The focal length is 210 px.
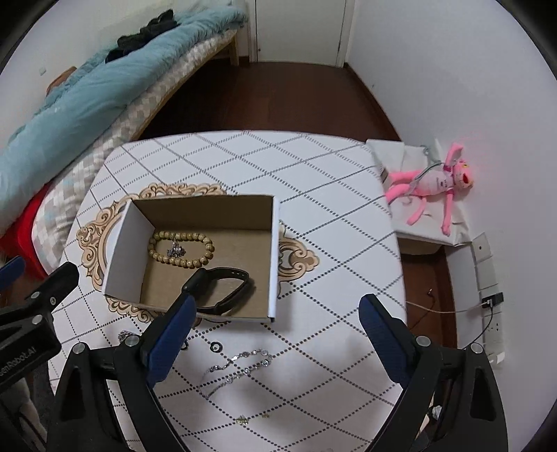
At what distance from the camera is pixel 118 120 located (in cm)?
40.3

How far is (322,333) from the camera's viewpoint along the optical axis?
216 millimetres

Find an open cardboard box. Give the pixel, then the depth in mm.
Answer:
(126, 254), 200 mm

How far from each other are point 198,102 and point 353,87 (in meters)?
1.212

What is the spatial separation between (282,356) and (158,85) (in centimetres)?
82.9

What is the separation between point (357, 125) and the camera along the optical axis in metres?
1.094

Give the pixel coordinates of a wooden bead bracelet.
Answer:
(205, 250)

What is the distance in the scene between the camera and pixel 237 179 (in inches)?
12.15

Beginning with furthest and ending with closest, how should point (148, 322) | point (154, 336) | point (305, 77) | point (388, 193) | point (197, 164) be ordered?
point (305, 77)
point (388, 193)
point (197, 164)
point (148, 322)
point (154, 336)

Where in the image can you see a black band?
(229, 271)

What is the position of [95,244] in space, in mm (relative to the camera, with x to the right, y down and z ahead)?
(-294, 14, 255)

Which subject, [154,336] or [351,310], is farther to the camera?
[351,310]

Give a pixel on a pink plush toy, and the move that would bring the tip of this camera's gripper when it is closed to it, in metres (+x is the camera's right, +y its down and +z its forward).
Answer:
(432,184), offset (0.514, -0.210, 0.432)

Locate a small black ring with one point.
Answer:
(217, 346)

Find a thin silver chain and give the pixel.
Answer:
(234,358)

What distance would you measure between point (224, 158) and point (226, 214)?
0.140 meters

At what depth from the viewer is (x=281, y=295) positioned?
235 millimetres

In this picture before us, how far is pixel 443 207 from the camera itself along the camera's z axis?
0.575 metres

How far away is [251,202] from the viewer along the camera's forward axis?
21.9cm

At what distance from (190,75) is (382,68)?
3.760 ft

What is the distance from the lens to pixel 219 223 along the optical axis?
256mm

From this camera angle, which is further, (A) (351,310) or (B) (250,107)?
(B) (250,107)

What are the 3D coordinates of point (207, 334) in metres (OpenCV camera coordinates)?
(-0.078, 0.110, 0.213)
